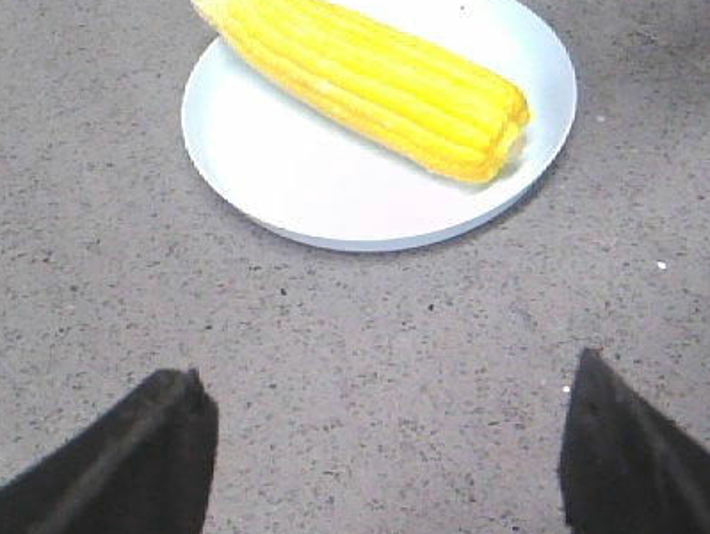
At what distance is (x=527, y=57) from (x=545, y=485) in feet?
0.712

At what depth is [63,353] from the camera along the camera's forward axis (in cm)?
35.6

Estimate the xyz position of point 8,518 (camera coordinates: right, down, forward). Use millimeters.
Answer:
(-31, 22, 80)

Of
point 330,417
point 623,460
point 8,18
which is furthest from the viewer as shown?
point 8,18

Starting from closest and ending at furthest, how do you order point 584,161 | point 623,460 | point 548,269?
1. point 623,460
2. point 548,269
3. point 584,161

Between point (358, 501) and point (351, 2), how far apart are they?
270 millimetres

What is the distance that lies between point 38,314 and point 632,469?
1.037 ft

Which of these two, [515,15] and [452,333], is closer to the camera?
[452,333]

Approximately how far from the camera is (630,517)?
3.81 inches

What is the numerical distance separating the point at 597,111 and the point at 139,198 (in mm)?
215

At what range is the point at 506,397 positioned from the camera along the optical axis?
1.053 ft

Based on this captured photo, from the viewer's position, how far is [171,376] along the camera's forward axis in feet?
0.365

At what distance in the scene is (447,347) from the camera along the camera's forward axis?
336mm

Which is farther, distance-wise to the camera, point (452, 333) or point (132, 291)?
point (132, 291)

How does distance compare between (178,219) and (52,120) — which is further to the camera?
(52,120)

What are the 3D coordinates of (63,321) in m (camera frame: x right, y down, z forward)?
(-0.119, 0.022, 0.365)

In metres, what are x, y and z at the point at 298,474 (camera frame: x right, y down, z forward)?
(-0.020, 0.073, 0.313)

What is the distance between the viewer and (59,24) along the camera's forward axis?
49.1cm

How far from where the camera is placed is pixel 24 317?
0.369 m

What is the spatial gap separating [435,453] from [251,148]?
0.173 metres

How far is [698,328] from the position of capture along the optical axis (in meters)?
0.328

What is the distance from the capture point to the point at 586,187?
1.234ft
